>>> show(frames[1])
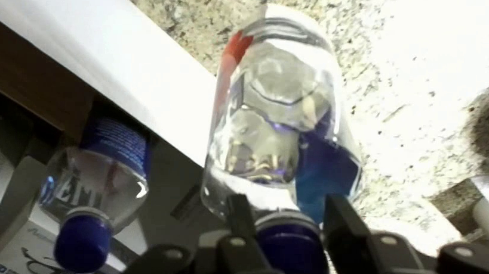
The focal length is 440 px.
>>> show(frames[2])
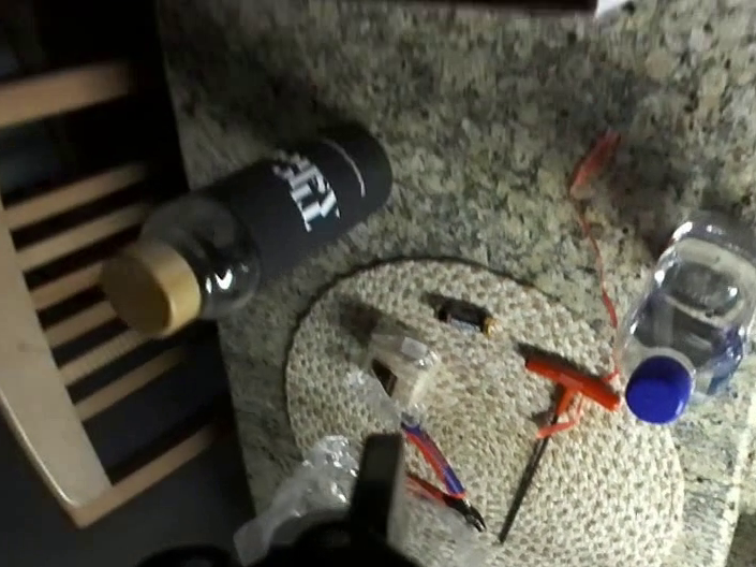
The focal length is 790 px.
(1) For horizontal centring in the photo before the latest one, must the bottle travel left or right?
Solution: right
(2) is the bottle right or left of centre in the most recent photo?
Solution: left
